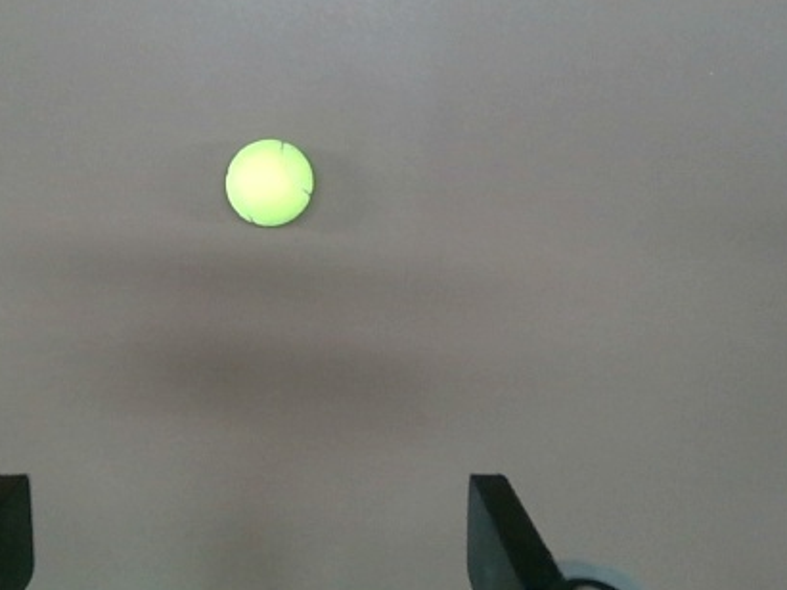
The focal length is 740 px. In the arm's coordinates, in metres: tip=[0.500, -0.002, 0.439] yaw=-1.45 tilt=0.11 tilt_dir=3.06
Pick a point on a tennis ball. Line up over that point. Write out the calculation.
Tennis ball: pixel (269, 179)
Spot straight below the gripper: (297, 181)
Offset right in the image ≈ -0.021 m
Offset up in the image ≈ 0.003 m
Image right, in the arm's axes = (cos(yaw), sin(yaw)) = (cos(-1.45), sin(-1.45)) = (0.121, -0.993)
Image up, in the arm's axes = (-sin(yaw), cos(yaw)) = (0.993, 0.121)
Move = offset right × image right + offset up × image up = -0.021 × (0.121, -0.993) + 0.003 × (0.993, 0.121) = (0.000, 0.021) m
Goal = tip + move = (0.500, -0.002) + (0.000, 0.021) = (0.500, 0.019) m
Distance to move = √(0.000² + 0.021²) = 0.021 m
Lined up to begin with (within 0.02 m)? 0.021 ≥ 0.02, so no
